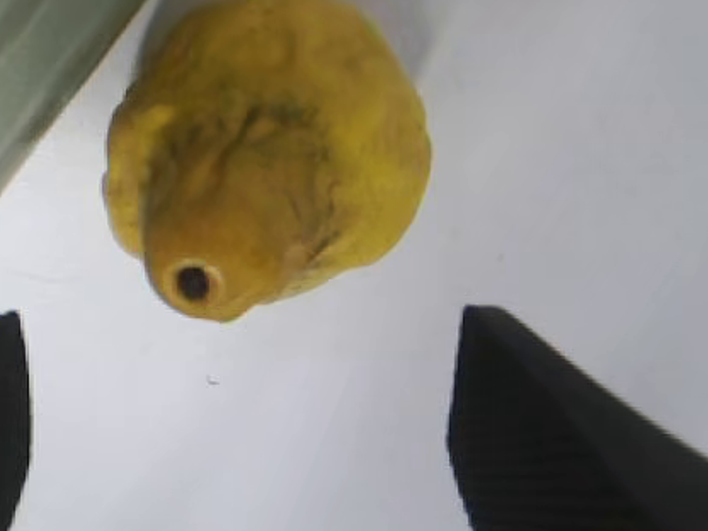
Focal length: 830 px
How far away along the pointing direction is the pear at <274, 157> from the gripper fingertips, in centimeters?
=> Roughly 3.6 cm.
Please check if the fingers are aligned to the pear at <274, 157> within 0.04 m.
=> Yes.
